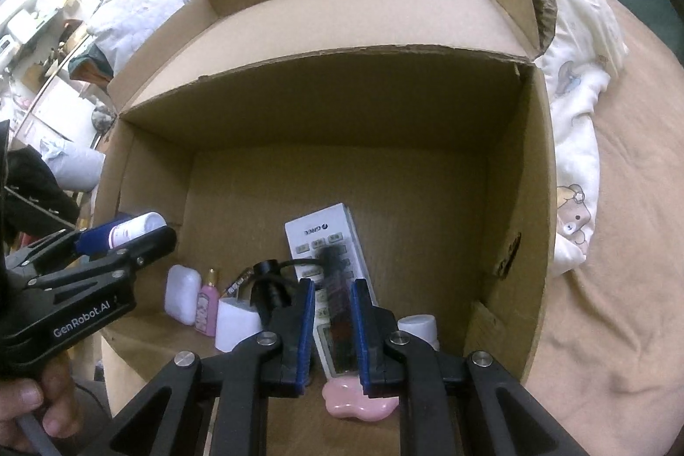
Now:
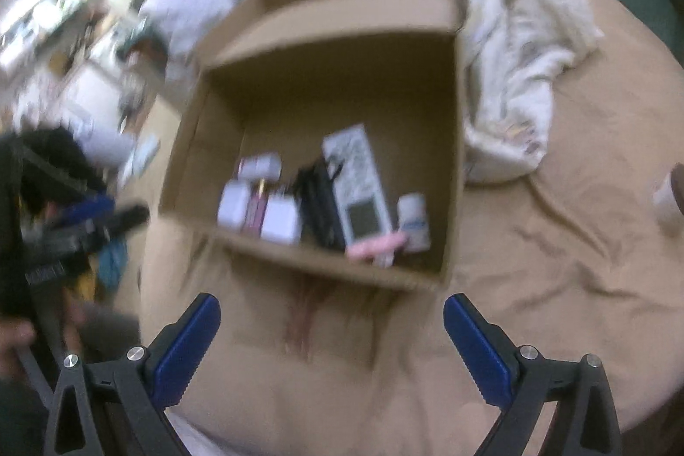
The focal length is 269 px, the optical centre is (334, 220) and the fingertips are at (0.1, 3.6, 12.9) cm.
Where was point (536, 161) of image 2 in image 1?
[585, 248]
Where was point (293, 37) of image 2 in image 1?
[246, 58]
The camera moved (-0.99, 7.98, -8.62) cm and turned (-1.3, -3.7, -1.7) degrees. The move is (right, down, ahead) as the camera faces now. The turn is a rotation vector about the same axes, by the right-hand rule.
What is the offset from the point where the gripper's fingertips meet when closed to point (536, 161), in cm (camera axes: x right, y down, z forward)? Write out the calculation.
Same point in image 1: (585, 248)
Lens distortion: too large to triangulate
Depth ≈ 20.3 cm
Right of the camera ≈ 19.7 cm
Down from the camera ≈ -5.7 cm
From the fingertips = (right, down, depth) − fingertips = (19.7, -5.7, 20.3) − (0.1, 3.6, 12.9) = (19.6, -9.3, 7.4) cm
Is that point where the fingertips would close? no
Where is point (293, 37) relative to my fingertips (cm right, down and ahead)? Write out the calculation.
Same point in image 1: (246, 58)
Lens distortion: too large to triangulate
Depth ≈ 20.6 cm
Right of the camera ≈ -3.8 cm
Down from the camera ≈ -17.0 cm
From the fingertips = (right, down, depth) − fingertips = (-3.8, -17.0, 20.6) − (0.1, 3.6, 12.9) = (-3.9, -20.6, 7.7) cm
Is that point where the fingertips would close? no
